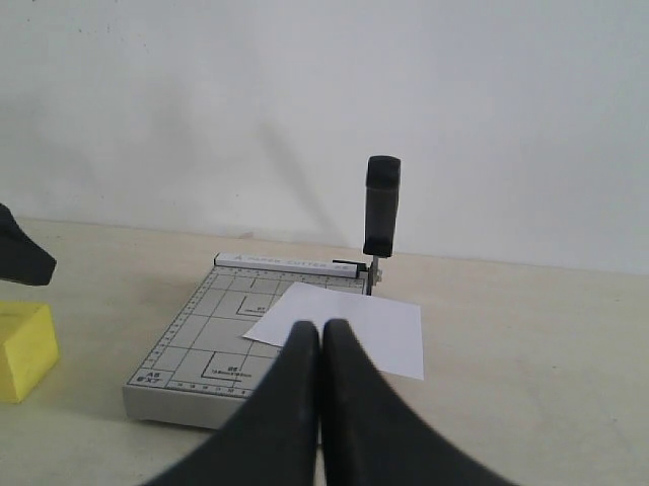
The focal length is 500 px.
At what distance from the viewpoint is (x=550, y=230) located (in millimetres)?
659

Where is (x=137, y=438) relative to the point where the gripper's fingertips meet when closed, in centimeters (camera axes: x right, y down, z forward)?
(-14.3, 13.5, 26.8)

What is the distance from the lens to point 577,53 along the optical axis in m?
0.575

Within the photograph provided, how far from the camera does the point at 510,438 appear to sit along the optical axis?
1.301 ft

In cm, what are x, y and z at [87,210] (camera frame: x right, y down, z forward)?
(-36.0, -1.8, 76.9)

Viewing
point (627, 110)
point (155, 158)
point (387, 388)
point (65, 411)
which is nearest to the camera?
point (387, 388)

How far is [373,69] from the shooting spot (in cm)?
61.9

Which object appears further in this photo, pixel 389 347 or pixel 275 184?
pixel 275 184

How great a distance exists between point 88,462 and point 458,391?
302mm

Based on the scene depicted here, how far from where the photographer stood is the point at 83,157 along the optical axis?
736 millimetres

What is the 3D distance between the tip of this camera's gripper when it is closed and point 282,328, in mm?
352

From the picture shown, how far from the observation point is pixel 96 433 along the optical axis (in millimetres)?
393

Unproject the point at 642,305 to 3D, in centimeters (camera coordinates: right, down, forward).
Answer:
(37.5, 9.8, 59.3)

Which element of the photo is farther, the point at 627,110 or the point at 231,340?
the point at 627,110

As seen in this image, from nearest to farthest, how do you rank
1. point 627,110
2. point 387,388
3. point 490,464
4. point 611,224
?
1. point 387,388
2. point 490,464
3. point 627,110
4. point 611,224

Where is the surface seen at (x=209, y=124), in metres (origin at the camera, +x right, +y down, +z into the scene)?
(-0.155, -0.134, 0.683)

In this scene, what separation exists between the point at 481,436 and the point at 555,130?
1.266ft

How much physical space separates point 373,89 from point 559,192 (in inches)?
10.59

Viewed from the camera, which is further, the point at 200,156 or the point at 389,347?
the point at 200,156

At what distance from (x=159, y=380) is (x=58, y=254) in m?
0.372

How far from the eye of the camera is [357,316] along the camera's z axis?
0.483 meters

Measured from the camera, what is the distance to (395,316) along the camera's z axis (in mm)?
484

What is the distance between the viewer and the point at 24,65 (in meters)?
0.697

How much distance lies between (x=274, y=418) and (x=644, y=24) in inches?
25.47

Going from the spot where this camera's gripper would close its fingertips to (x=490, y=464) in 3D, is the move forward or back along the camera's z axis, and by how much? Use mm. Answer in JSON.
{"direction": "forward", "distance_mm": 254}

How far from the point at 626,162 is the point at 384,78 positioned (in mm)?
309

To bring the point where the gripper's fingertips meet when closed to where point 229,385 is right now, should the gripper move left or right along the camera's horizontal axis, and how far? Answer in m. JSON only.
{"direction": "left", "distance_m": 0.072}
